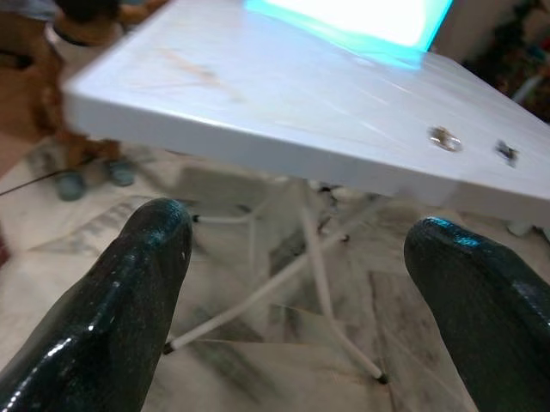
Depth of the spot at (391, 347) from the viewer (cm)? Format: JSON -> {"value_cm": 99.0}
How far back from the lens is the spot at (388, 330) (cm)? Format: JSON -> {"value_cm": 103.1}
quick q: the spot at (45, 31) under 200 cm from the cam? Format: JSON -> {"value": true}
